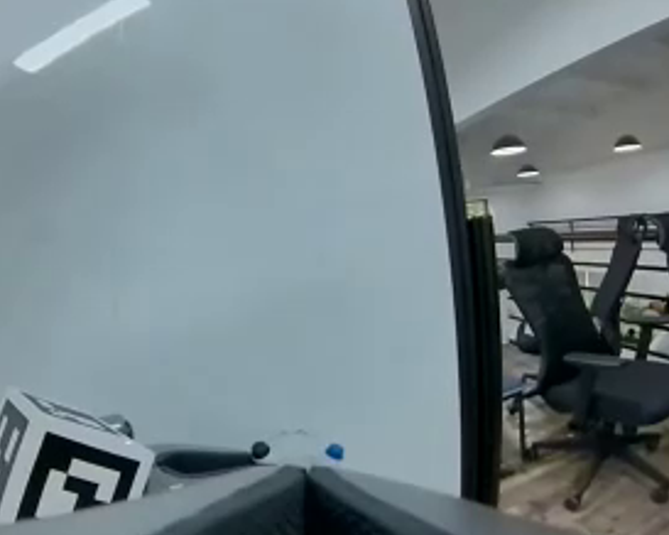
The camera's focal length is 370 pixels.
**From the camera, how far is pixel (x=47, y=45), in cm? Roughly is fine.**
29 centimeters.

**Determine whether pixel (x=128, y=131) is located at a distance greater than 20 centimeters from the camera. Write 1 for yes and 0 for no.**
1

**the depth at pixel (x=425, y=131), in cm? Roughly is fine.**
Approximately 32 centimeters.

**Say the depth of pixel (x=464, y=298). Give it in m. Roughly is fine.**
Approximately 0.33 meters.

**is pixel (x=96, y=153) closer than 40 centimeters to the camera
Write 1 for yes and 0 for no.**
1

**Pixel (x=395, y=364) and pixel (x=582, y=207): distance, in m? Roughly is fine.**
They're about 4.45 meters apart.

